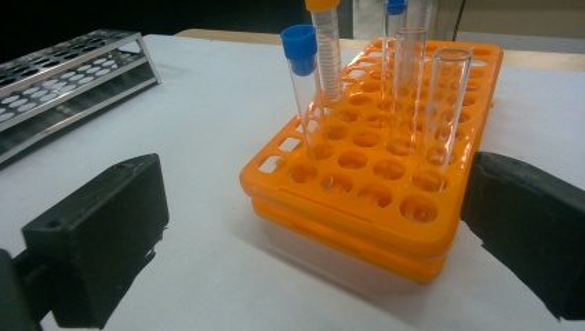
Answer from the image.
**Work out whether the metal rack at 62,79 or the blue-capped tube at 304,83 is the more distant one. Use a full sentence.**
Comparing how far the metal rack at 62,79 and the blue-capped tube at 304,83 are from the camera, the farther is the metal rack.

**How far apart are the blue-capped tube at 304,83 and the orange rack at 385,186 in real space, point to point in centimetres? Use a full sentence.**
Between the blue-capped tube at 304,83 and the orange rack at 385,186, the distance is 7 centimetres.

**The orange rack at 385,186 and pixel 457,26: which is further from the camera? Use a full sentence.**
Between the orange rack at 385,186 and pixel 457,26, the one lying at greater depth is pixel 457,26.

**which is deeper pixel 323,167 or pixel 520,127
Use a full sentence.**
Between pixel 323,167 and pixel 520,127, the one lying at greater depth is pixel 520,127.

**Who is nearer to the camera, pixel 451,184 or pixel 144,295? Use a full sentence.**
Weighing pixel 451,184 against pixel 144,295 for camera distance, the nearer is pixel 451,184.

**Judging from the image, how far is the metal rack at 62,79 from pixel 457,26 in centimetres? Use a full sentence.**
In the real scene, the metal rack at 62,79 and pixel 457,26 are separated by 148 centimetres, point to point.

**Distance of pixel 349,151 from the lens in centimetres? Use a full sentence.**
From where the picture was taken, pixel 349,151 is about 19 centimetres away.

**For this image, determine the depth of pixel 272,317. Use centimetres. Tell me briefly.**
The camera is separated from pixel 272,317 by 17 centimetres.

